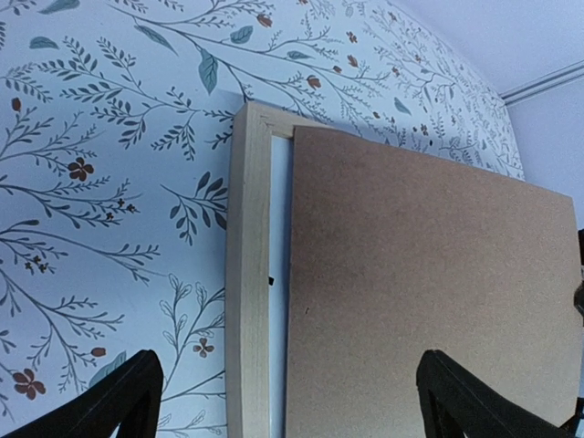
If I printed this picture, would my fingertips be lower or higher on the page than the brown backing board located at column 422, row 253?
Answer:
lower
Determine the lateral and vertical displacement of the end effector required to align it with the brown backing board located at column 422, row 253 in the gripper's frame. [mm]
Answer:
97mm to the right / 30mm down
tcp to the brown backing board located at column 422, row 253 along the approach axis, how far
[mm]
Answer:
roughly 118mm
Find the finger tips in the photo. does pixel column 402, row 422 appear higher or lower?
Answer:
lower
